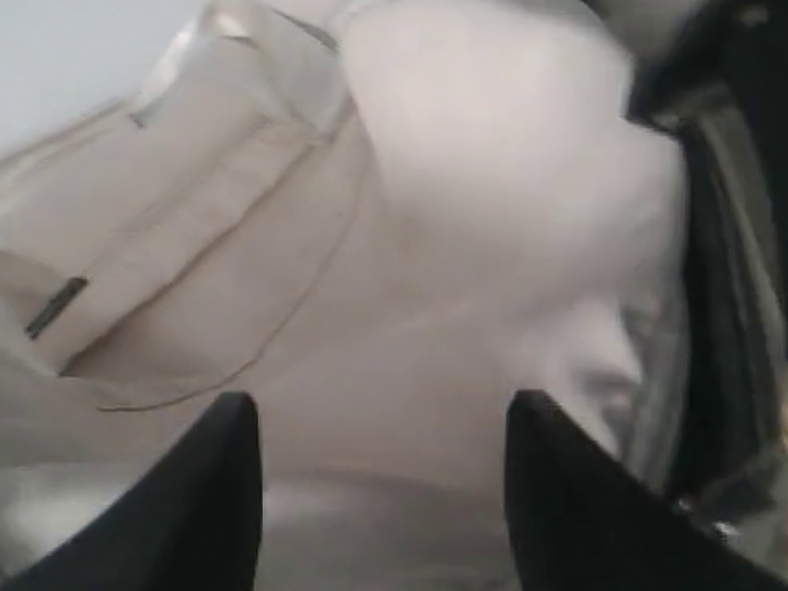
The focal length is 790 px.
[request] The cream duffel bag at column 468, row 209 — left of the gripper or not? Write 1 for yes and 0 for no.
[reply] 0
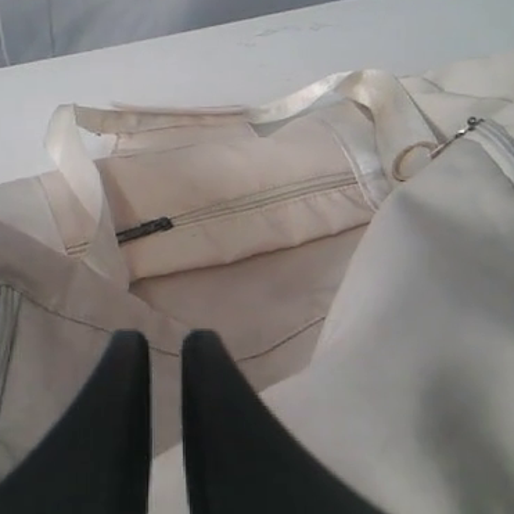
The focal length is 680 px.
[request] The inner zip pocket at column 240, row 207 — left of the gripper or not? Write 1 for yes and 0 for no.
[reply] 0
